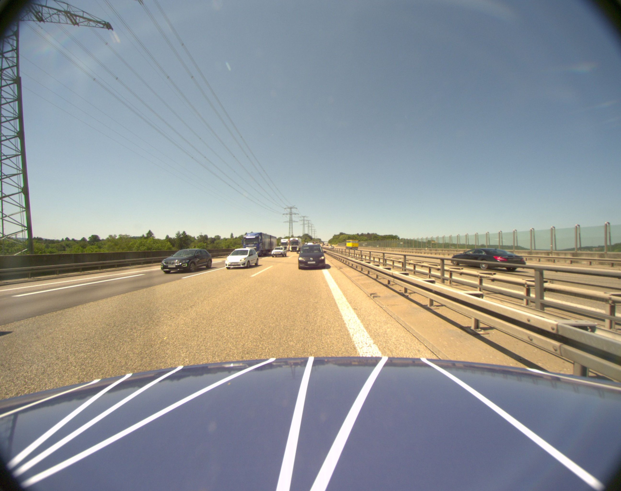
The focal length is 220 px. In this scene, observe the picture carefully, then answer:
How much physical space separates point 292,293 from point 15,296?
11087 millimetres

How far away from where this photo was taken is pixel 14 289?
10.2 metres

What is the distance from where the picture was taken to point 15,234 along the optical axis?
2819cm

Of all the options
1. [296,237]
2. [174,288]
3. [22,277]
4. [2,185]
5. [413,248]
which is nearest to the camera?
[174,288]

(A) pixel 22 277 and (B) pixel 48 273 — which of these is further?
(B) pixel 48 273

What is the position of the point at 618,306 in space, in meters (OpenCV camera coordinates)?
(5.03, 0.97, 3.58)

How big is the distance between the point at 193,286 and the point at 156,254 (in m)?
17.6

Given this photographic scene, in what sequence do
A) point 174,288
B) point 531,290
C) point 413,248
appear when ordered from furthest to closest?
point 413,248 > point 174,288 > point 531,290

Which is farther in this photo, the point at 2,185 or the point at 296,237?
the point at 296,237

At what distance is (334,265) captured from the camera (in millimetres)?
16534

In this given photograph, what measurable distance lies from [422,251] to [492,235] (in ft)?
52.4

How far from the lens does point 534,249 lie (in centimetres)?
2357

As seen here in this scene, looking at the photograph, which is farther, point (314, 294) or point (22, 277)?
point (22, 277)

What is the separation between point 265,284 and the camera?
9.57 m

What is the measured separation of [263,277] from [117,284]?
23.3 ft

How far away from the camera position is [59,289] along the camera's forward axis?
989 centimetres

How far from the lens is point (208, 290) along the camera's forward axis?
8.63m

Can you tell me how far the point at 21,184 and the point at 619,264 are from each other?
65654mm

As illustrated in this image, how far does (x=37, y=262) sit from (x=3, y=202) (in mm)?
31209

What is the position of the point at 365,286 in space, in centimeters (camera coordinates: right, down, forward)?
(200, 143, 816)

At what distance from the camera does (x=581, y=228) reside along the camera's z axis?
64.3ft

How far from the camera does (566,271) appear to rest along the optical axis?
9658mm

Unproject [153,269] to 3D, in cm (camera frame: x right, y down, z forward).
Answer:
(-1296, 179, 1790)
